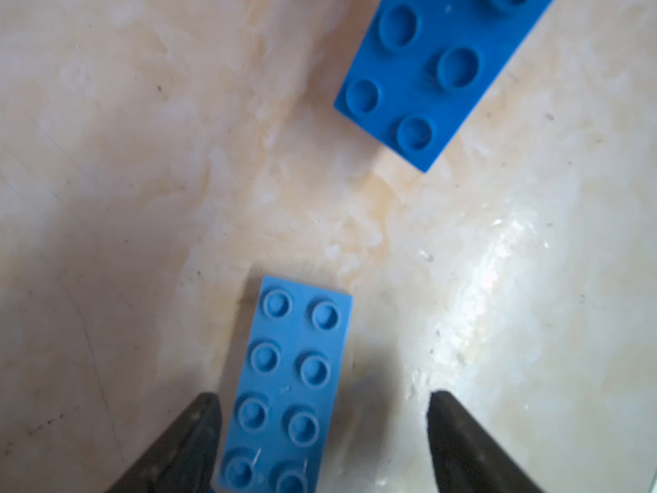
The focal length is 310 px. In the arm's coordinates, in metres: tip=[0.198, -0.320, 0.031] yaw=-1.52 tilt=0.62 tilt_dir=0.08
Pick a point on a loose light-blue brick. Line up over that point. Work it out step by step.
Loose light-blue brick: pixel (288, 391)
Going straight down, the gripper lands at: (322, 405)
Gap right in the picture ~ -0.011 m
Gap up in the picture ~ 0.004 m
Picture right, in the arm's axes = (cos(yaw), sin(yaw)) = (cos(-1.52), sin(-1.52)) = (0.051, -0.999)
Picture up, in the arm's axes = (-sin(yaw), cos(yaw)) = (0.999, 0.051)
Move = gap right * picture right + gap up * picture up = -0.011 * (0.051, -0.999) + 0.004 * (0.999, 0.051) = (0.003, 0.011) m
Goal = tip + move = (0.198, -0.320) + (0.003, 0.011) = (0.201, -0.309) m
Distance to move = sqrt(0.003**2 + 0.011**2) = 0.011 m
Lined up before moving (within 0.02 m)? 0.011 < 0.02, so yes
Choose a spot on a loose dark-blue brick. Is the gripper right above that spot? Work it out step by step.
Loose dark-blue brick: pixel (445, 53)
Going straight down, the gripper lands at: (322, 405)
Gap right in the picture ~ 0.030 m
Gap up in the picture ~ 0.085 m
Picture right, in the arm's axes = (cos(yaw), sin(yaw)) = (cos(-1.52), sin(-1.52)) = (0.051, -0.999)
Picture up, in the arm's axes = (-sin(yaw), cos(yaw)) = (0.999, 0.051)
Move = gap right * picture right + gap up * picture up = 0.030 * (0.051, -0.999) + 0.085 * (0.999, 0.051) = (0.086, -0.026) m
Goal = tip + move = (0.198, -0.320) + (0.086, -0.026) = (0.284, -0.346) m
Distance to move = sqrt(0.086**2 + (-0.026)**2) = 0.090 m
Lined up (within 0.02 m)? 0.090 >= 0.02, so no
